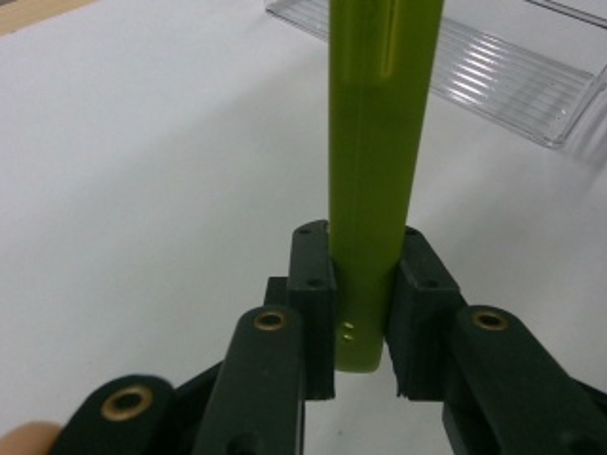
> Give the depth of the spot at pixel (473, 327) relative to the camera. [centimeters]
The spot at pixel (473, 327) sits about 6.8 centimeters away.
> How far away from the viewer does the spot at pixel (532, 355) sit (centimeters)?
About 6.0 centimeters.
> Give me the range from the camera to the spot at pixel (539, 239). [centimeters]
About 20.9 centimeters from the camera.
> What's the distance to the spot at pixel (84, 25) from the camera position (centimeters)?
32.3 centimeters from the camera.
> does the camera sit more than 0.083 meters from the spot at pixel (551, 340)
yes
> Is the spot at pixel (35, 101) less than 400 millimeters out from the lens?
yes
